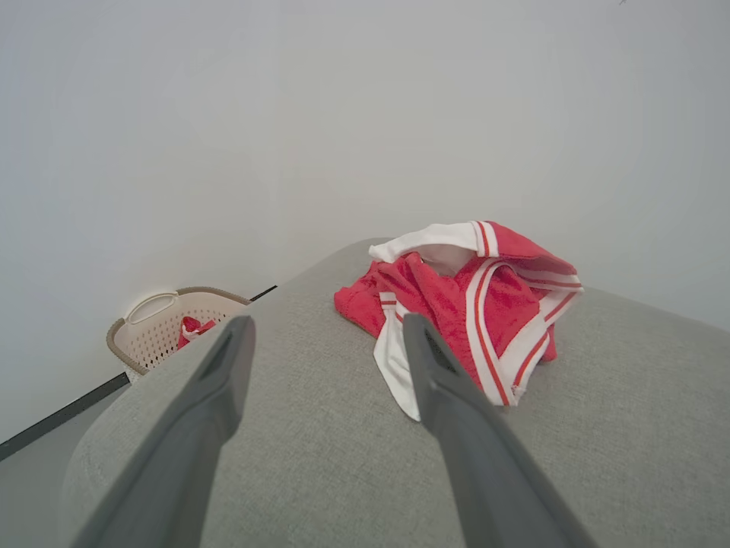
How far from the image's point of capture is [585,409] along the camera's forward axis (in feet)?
0.978

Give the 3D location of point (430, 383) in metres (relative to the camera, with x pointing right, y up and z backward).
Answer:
(0.014, -0.023, -0.082)

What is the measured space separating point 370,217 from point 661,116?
0.489 metres

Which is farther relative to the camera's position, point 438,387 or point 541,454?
point 541,454

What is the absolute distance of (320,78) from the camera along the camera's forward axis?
72.3cm

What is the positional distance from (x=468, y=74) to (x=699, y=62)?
0.963 ft

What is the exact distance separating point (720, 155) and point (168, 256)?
942 millimetres

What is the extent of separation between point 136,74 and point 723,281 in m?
0.978

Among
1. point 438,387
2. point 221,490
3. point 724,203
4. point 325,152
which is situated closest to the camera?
point 438,387

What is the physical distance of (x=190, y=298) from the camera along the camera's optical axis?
0.844 meters

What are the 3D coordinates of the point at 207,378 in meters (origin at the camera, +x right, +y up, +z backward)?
(-0.034, -0.022, -0.078)

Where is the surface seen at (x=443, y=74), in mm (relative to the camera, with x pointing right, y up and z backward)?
(130, 331, -619)

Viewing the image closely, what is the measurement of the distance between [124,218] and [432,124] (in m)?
0.593

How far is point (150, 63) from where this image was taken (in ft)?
1.971

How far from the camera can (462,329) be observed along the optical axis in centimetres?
28.9

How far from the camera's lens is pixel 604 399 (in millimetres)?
307

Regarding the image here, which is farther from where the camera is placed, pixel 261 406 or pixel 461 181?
pixel 461 181

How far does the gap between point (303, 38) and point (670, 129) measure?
0.627 meters

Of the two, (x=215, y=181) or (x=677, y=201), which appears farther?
(x=215, y=181)

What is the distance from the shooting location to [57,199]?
0.563 meters

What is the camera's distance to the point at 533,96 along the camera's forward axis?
57.4 centimetres

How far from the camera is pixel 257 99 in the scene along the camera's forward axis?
0.802m

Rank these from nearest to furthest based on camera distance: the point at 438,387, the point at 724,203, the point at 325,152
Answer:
the point at 438,387, the point at 724,203, the point at 325,152
